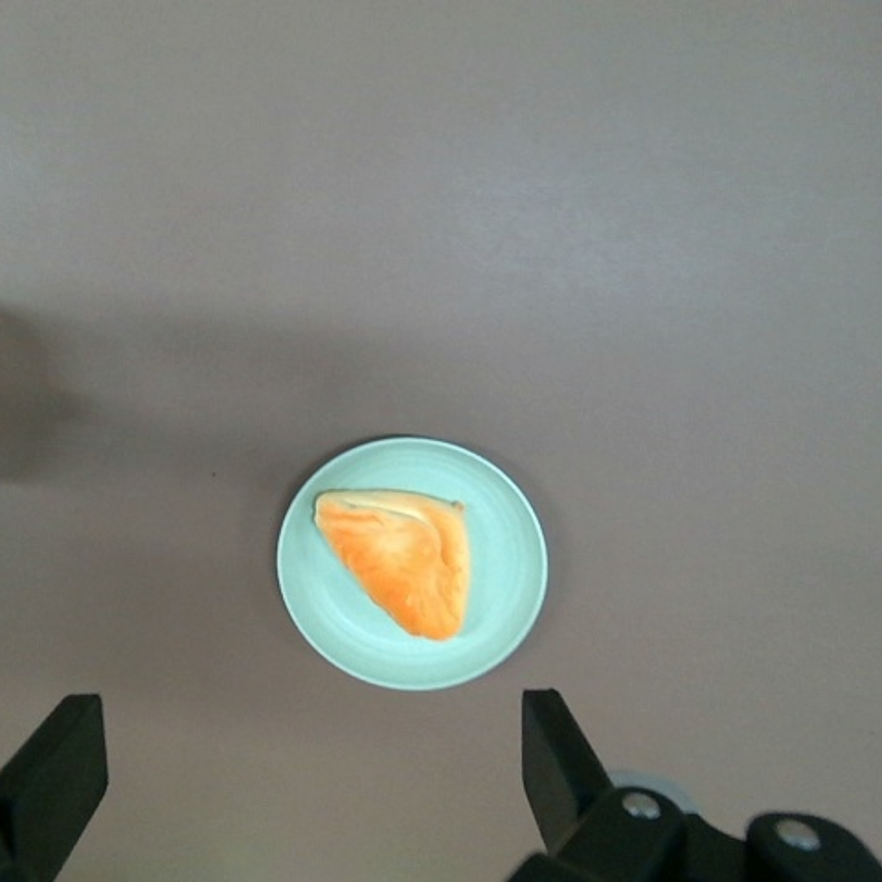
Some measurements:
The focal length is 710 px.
How far are the tips of the gripper jaws from the pale green plate at (342, 623)? [inches] Roughly is fine. Number only. -> 16
